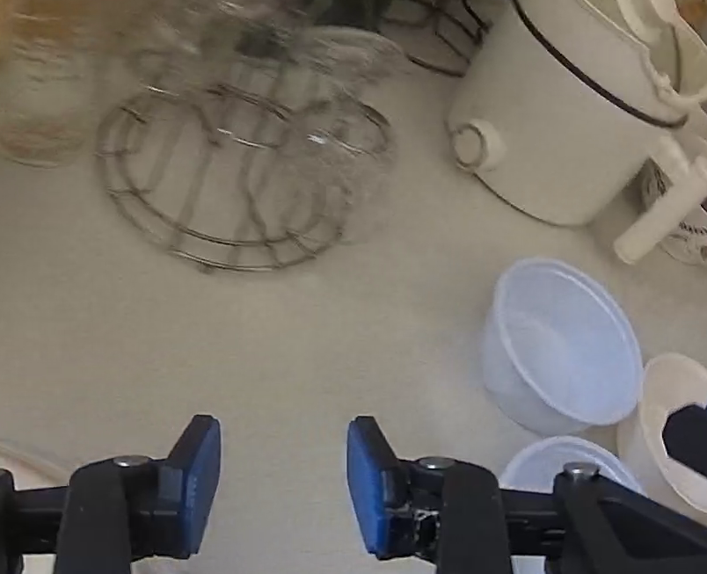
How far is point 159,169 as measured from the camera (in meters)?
0.40

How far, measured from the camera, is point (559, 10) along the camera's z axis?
416mm

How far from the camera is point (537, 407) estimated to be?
372 mm

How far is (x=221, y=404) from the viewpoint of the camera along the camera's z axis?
33.0cm

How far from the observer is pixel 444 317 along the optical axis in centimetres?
42.8

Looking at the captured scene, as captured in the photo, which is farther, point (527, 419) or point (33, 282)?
point (527, 419)

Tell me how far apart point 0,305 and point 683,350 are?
0.52 m

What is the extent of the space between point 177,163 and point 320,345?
0.491ft

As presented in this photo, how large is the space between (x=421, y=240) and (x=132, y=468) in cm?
37.7

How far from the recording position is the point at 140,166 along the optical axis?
0.40 meters

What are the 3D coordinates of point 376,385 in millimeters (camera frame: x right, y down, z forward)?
(14, 56, 375)

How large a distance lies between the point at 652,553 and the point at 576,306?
0.38 metres

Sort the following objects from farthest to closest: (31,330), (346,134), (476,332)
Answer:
(476,332), (346,134), (31,330)

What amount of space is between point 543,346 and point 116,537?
0.41 meters

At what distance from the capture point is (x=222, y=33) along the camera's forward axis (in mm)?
359

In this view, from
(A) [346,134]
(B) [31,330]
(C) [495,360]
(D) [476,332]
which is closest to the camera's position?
(B) [31,330]

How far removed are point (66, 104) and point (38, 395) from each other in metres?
0.17

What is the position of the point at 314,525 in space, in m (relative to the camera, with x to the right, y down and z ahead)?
(-0.018, 0.118, 0.312)

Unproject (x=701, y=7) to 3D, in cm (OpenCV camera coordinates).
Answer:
(57.0, -44.1, 88.5)

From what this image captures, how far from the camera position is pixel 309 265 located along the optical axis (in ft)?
1.34

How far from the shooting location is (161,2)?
349mm

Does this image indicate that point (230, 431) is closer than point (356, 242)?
Yes

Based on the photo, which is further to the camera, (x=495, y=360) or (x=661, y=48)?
(x=661, y=48)
